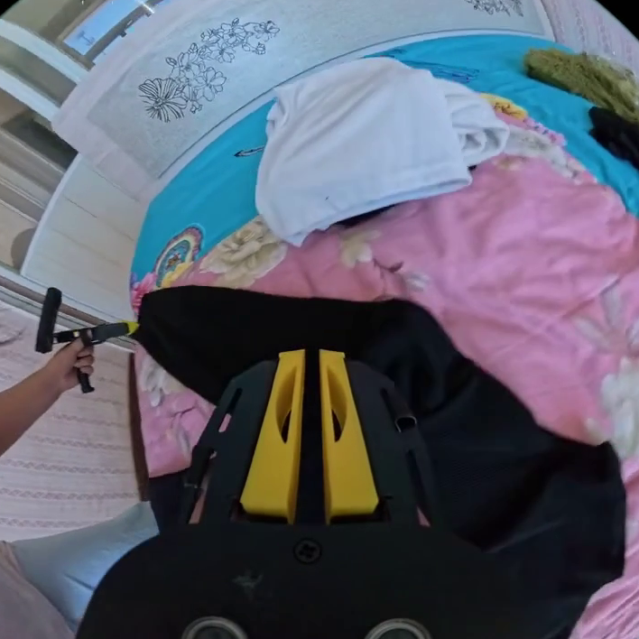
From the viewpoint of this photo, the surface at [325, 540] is 0.041 metres away.
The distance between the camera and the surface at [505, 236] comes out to 0.193 metres.
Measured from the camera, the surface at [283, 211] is 0.245 metres away.
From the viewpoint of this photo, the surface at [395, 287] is 0.225 metres away.
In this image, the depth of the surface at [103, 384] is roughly 1.060 metres.
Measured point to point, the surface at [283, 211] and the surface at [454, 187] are 0.162 metres apart.
